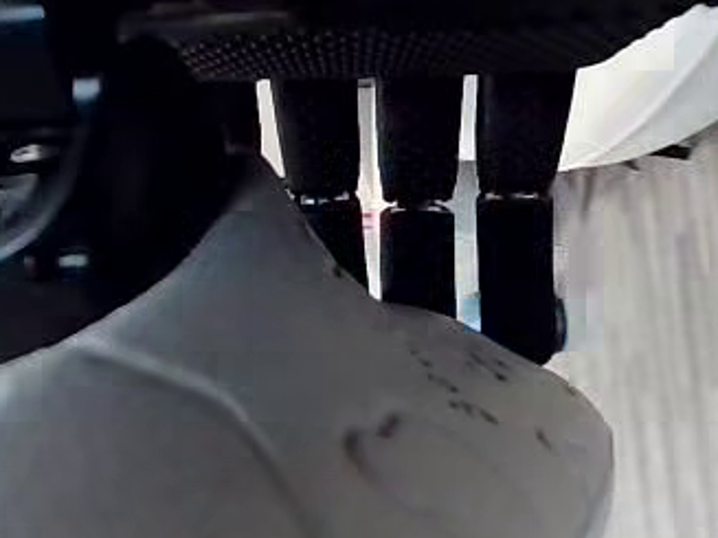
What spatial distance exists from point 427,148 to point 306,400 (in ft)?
0.221

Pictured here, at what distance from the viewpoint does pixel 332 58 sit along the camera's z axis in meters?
0.077

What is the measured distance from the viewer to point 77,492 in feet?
0.158

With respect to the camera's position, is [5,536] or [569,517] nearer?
[5,536]

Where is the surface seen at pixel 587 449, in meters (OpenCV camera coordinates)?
(0.034, 0.027, 0.100)

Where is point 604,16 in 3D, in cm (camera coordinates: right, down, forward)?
(2.3, -2.4, 6.2)

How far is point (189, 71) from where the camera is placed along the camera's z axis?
71 millimetres

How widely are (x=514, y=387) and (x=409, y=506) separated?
0.115 feet

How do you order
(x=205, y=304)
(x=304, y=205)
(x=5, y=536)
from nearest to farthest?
(x=5, y=536), (x=205, y=304), (x=304, y=205)

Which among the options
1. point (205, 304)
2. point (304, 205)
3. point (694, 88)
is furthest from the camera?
point (694, 88)

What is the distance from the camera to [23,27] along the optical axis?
51 millimetres

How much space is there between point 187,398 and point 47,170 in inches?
0.93

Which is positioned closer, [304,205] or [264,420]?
[264,420]

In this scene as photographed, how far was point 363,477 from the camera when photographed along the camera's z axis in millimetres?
64

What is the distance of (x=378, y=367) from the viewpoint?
7.6 centimetres

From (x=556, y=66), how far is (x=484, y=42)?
0.020m

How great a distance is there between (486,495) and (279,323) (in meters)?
0.029

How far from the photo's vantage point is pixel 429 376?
0.081m

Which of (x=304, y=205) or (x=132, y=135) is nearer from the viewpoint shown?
(x=132, y=135)

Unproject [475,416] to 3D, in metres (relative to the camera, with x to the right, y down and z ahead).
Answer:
(0.014, 0.018, 0.080)

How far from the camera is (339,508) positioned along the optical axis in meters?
0.060

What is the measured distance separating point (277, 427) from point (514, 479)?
0.032 meters

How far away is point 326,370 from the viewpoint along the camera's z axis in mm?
70
